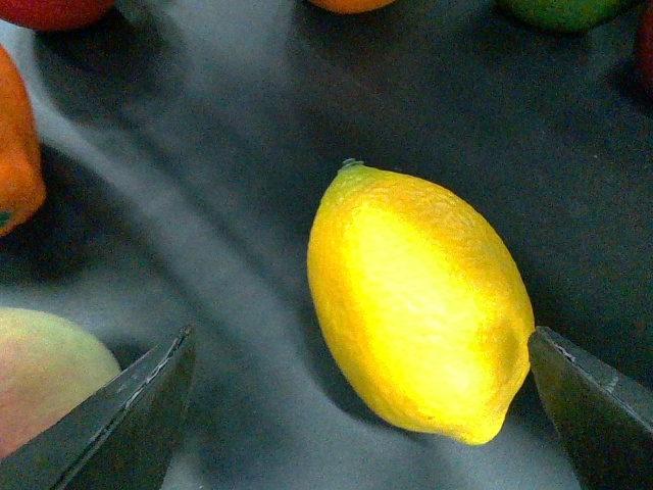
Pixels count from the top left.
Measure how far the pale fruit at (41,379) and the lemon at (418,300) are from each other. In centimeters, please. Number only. 10.0
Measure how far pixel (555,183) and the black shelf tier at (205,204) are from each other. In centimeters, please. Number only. 16.6
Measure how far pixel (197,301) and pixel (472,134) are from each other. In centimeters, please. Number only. 15.4
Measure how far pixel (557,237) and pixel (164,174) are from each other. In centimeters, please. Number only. 18.3
